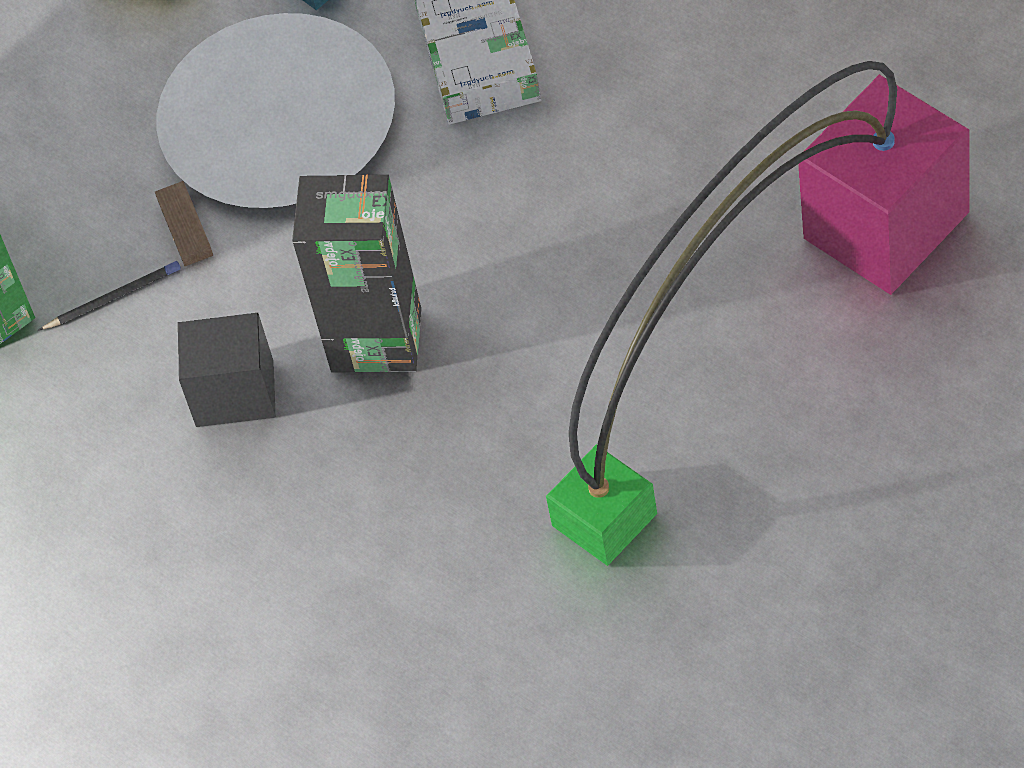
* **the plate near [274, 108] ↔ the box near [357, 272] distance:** 0.34 metres
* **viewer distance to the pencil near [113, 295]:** 2.96 metres
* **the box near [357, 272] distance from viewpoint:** 2.76 metres
